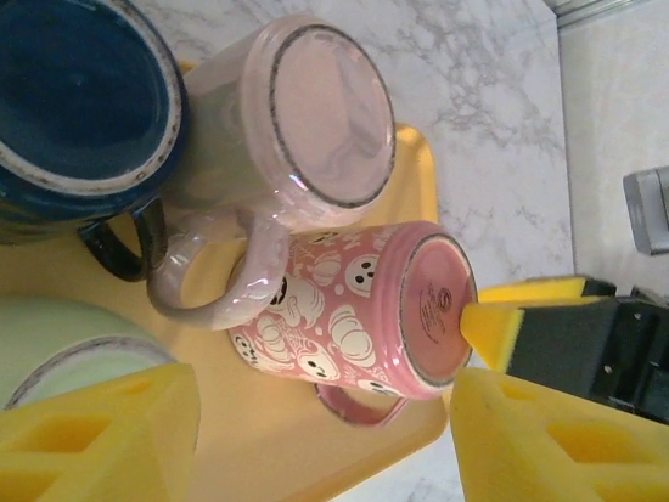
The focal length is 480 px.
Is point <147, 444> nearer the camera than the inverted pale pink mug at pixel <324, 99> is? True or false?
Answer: True
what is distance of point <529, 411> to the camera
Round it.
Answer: 0.07 m
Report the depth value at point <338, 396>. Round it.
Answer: 0.33 m
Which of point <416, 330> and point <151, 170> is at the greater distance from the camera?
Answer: Point <416, 330>
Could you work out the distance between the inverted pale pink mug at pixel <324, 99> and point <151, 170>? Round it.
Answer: 0.07 m
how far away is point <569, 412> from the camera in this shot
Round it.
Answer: 0.07 m
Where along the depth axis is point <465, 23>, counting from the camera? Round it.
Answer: 0.53 m
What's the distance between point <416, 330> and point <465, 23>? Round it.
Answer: 0.44 m
